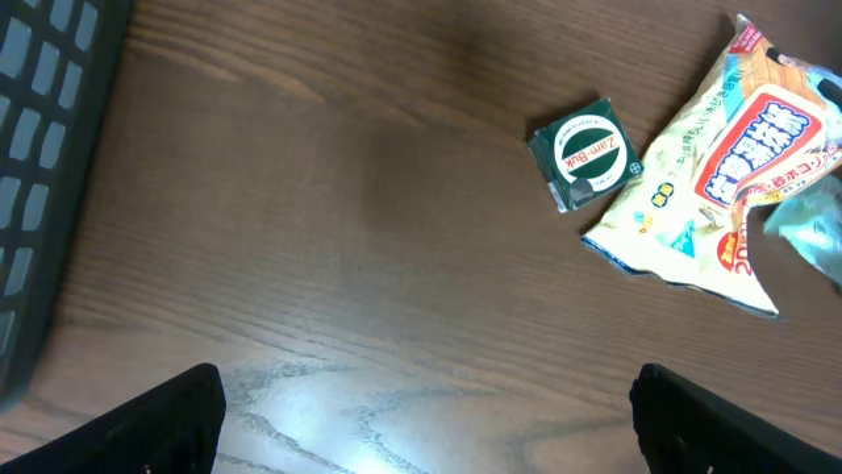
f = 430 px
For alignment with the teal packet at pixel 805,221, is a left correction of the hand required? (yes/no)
no
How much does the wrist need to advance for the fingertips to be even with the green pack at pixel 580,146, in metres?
0.231
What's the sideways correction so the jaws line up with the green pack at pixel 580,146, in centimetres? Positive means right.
11.2
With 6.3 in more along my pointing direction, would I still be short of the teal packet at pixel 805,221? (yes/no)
yes
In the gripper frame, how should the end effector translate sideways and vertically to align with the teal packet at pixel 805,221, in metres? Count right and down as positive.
(0.306, 0.065)
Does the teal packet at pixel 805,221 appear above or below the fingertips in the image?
above
